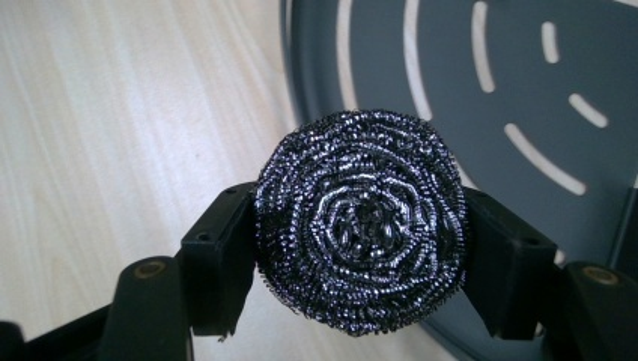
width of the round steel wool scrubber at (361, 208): 4.5 centimeters
